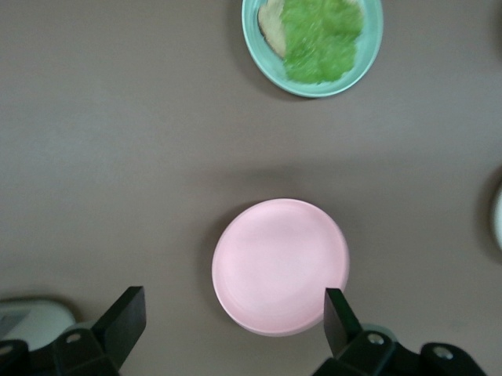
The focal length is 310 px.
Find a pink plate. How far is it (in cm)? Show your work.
Location: (281, 252)
Opposite edges: (238, 324), (319, 209)
Apparent span = √((319 - 238)² + (324 - 209)²) = 141 px
Actual span ≈ 20.2 cm
Depth = focal length × actual span / apparent span = 310 × 20.2 / 141 = 44.4 cm
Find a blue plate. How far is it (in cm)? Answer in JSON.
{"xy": [269, 63], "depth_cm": 41.5}
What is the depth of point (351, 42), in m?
0.42
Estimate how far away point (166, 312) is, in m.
0.44
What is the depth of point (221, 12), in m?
0.41
